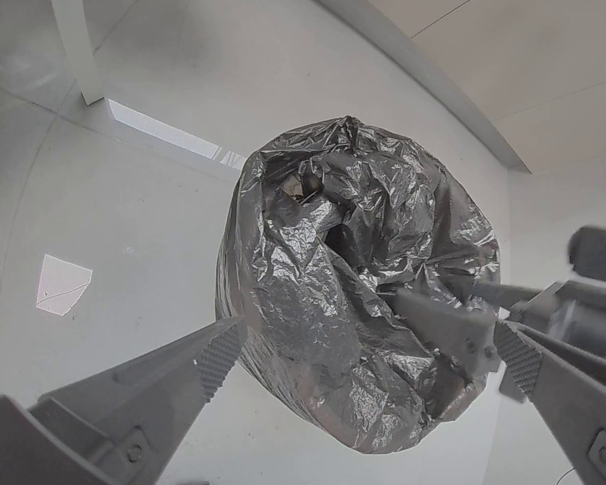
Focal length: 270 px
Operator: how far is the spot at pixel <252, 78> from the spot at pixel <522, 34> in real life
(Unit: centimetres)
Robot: 55.2 centimetres
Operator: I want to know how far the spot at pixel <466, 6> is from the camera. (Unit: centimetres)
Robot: 31.8 centimetres
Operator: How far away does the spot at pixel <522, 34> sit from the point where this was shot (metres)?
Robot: 0.313 metres
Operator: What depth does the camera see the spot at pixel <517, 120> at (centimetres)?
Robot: 56.4 centimetres
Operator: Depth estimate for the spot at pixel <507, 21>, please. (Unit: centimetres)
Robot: 30.6 centimetres
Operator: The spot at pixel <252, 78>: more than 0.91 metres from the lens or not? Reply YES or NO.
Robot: NO
